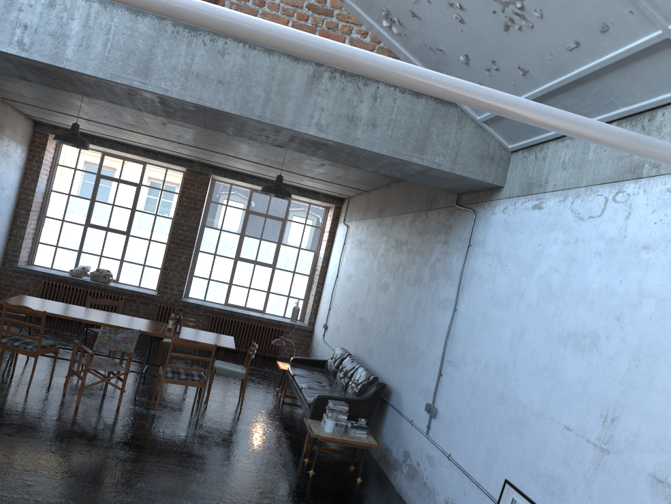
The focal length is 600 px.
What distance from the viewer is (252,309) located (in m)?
14.5

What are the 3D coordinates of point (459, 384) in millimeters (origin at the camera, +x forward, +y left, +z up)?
(5877, -1207, -1292)

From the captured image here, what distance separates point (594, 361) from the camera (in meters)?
3.99

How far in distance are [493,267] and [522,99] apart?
342 cm

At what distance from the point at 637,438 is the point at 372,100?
11.7ft

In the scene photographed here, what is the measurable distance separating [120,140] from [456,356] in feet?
30.7

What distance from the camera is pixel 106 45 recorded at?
518 centimetres

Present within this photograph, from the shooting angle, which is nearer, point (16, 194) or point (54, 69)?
point (54, 69)

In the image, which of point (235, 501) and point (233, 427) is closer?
point (235, 501)

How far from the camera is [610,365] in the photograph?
3.82 metres

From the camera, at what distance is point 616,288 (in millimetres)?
3934

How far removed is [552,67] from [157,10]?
10.2 ft

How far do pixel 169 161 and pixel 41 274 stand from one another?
360 cm

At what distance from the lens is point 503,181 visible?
5898 mm

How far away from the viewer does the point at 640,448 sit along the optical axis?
11.2ft

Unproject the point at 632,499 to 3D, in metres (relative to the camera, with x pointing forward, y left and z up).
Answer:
(3.39, -1.67, -1.39)

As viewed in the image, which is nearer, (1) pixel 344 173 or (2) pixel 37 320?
(1) pixel 344 173

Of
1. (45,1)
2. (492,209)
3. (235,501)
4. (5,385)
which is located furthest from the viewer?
(5,385)

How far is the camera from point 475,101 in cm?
245

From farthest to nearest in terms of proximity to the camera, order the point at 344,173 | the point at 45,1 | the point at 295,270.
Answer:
the point at 295,270, the point at 344,173, the point at 45,1

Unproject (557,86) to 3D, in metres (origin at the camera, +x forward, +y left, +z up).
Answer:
(4.45, -1.64, 1.22)

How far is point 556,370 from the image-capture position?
172 inches

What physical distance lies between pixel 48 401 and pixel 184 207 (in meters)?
6.87
